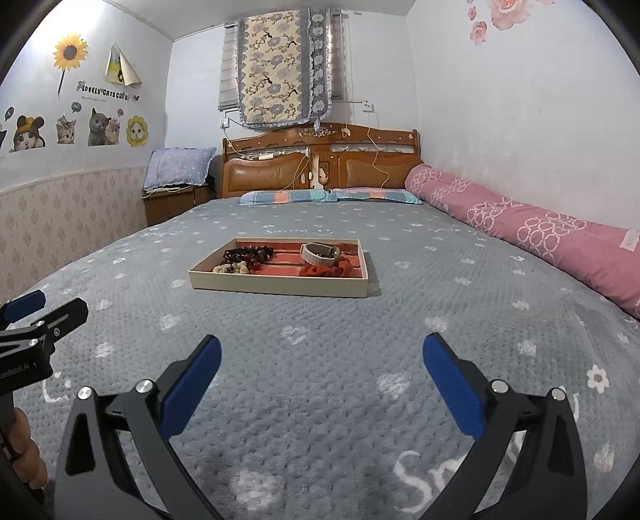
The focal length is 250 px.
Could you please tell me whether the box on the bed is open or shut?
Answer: The box is open, so the items inside can be seen.
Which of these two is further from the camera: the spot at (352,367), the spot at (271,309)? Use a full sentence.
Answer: Of the spot at (352,367) and the spot at (271,309), the camera is farther from the spot at (271,309).
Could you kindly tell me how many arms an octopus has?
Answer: An octopus has eight arms.
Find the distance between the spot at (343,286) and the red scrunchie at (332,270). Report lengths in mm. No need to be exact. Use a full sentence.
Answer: The estimated distance from the red scrunchie at (332,270) to the spot at (343,286) is 51 mm.
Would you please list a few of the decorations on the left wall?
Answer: A sunflower, cartoon-like animals and some lettering.
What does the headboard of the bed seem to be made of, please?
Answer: The headboard seems to be made of brown wood, with padded-looking panels.
